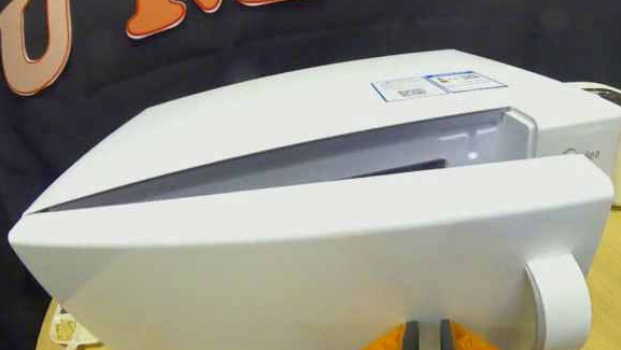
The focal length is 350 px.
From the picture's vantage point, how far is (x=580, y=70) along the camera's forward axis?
0.598 meters

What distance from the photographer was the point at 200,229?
11.4 cm

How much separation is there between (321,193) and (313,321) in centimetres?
5.8

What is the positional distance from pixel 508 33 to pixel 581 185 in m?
0.664

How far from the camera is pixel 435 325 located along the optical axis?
120 millimetres

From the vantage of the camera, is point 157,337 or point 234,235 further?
point 157,337

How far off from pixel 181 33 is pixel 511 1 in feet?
2.125

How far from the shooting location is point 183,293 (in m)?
0.127

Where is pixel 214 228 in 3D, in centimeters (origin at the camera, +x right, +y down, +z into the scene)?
(-3.4, 2.0, 11.3)

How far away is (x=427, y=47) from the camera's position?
0.597m

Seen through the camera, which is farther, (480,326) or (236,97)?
(236,97)

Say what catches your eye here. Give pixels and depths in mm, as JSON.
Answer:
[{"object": "microwave", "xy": [335, 241], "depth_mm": 104}]

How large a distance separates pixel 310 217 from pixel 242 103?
0.196 meters

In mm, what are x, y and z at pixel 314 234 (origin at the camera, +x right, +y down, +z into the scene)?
(1, 20, 104)

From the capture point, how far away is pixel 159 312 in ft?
0.454

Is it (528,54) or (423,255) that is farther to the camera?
(528,54)

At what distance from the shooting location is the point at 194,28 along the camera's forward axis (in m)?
0.556

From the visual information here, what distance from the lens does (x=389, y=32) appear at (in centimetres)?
58.1
